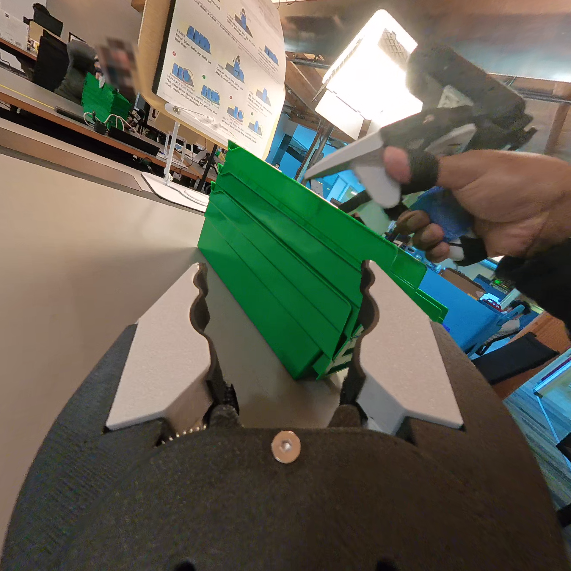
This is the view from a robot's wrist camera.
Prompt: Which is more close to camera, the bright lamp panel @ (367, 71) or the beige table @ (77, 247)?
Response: the beige table

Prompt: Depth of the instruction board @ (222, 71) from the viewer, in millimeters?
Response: 536 mm

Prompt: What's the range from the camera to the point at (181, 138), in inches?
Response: 66 in

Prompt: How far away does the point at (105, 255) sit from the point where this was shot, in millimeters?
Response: 252 mm

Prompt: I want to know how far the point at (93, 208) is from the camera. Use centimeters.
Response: 32 cm

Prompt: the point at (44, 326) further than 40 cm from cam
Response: nope

